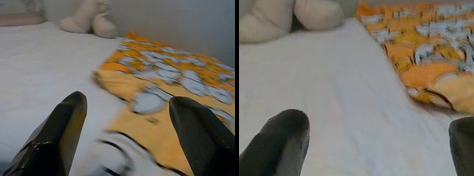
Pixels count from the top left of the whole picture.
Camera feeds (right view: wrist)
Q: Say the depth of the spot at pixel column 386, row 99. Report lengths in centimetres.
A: 58.6 centimetres.
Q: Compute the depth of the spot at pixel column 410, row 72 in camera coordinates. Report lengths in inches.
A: 26.2 inches.
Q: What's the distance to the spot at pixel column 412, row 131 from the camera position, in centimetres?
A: 47.5 centimetres.
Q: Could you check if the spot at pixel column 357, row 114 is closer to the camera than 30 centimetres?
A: No.
